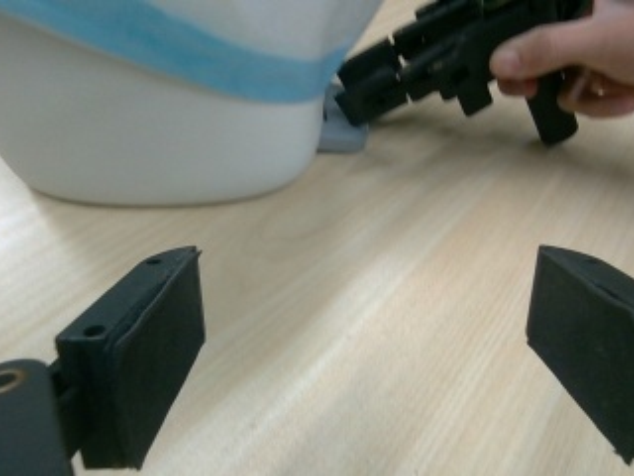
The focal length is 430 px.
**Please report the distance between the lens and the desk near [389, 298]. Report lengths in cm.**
About 20.2 centimetres.

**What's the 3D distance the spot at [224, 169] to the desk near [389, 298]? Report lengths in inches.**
About 4.0 inches.

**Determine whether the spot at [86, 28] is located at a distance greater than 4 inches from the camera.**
Yes.

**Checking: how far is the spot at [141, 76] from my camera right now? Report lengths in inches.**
About 6.8 inches.

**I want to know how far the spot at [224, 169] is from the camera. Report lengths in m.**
About 0.215 metres.

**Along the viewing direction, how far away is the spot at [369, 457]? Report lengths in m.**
About 0.155 metres.

